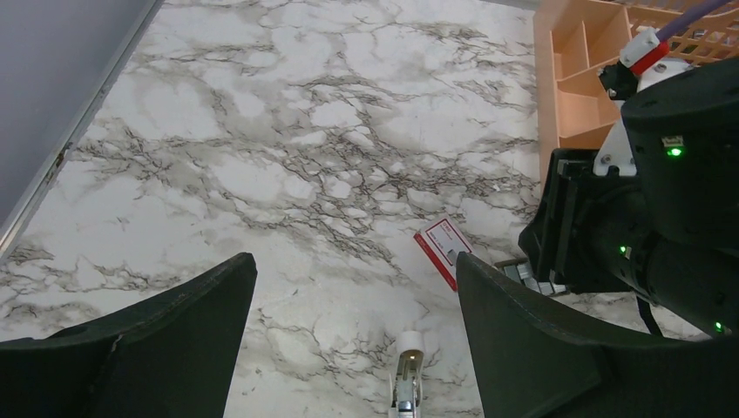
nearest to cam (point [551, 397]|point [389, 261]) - Point [551, 397].
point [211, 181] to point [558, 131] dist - 37.4 cm.
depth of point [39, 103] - 41.8 cm.
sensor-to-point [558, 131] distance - 40.3 cm.
